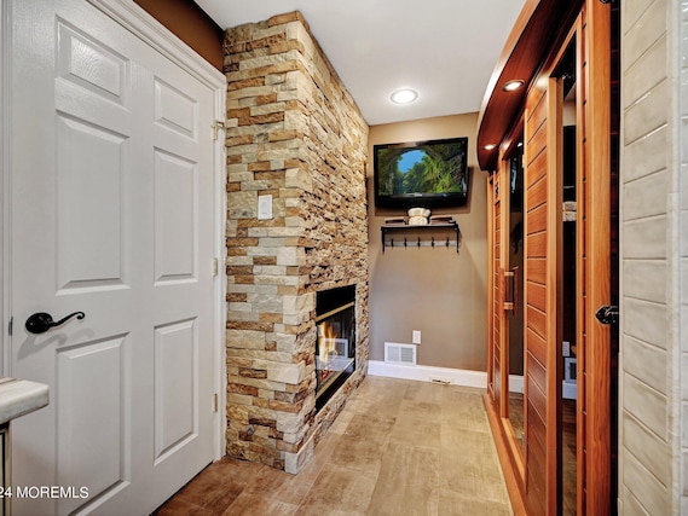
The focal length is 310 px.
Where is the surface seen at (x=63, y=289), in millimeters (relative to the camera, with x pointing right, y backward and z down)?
(-995, -1124, 112)

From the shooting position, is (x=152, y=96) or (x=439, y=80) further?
(x=439, y=80)

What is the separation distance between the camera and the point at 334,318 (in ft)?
7.90

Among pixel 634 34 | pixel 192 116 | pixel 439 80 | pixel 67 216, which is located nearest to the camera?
pixel 634 34

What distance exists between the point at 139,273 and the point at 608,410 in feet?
5.57

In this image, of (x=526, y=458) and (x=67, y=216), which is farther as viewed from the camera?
(x=526, y=458)

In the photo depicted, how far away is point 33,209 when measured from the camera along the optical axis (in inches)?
41.0

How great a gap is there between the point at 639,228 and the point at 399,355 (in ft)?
9.14

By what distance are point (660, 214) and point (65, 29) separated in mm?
1807

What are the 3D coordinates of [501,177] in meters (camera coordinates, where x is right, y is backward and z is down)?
(1.09, -2.07, -0.56)

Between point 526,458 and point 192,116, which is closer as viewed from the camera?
point 526,458

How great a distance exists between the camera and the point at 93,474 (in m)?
1.21

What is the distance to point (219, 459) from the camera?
1804mm

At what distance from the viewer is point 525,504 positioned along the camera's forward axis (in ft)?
4.44

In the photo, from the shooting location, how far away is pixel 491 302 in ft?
8.18

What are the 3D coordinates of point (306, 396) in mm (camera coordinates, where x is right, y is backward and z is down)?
(-214, -1804, 818)

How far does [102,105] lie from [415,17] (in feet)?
5.36

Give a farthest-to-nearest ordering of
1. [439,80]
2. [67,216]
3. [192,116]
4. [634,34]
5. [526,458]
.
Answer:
[439,80]
[192,116]
[526,458]
[67,216]
[634,34]

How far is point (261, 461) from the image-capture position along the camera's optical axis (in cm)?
176

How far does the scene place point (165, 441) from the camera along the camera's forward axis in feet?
4.92

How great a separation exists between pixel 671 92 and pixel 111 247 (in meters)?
1.67

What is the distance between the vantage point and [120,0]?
128 centimetres

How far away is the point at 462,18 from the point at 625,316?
1883mm
